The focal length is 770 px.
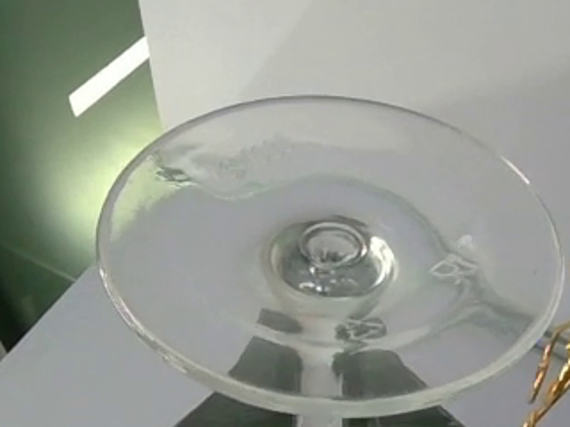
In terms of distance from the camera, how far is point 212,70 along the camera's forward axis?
0.97 meters

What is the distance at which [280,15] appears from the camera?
2.770 feet

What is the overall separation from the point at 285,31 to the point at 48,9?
0.74 m

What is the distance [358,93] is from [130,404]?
1.481 ft

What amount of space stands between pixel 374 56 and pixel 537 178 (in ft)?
0.70

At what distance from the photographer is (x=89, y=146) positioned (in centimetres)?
167.6

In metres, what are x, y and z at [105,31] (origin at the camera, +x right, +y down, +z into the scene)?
(-0.312, -0.321, 1.390)

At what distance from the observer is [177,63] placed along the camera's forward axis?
995mm

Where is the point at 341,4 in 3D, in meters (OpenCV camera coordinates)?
(0.059, -0.212, 0.787)

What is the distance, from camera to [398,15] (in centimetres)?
75.9

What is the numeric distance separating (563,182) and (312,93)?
0.30 meters

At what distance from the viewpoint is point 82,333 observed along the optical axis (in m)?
0.98

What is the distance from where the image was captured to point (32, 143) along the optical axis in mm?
1799

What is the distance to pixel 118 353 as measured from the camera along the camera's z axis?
96.3cm

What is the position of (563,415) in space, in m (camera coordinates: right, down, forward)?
(0.332, 0.241, 0.887)

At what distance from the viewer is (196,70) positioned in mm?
983
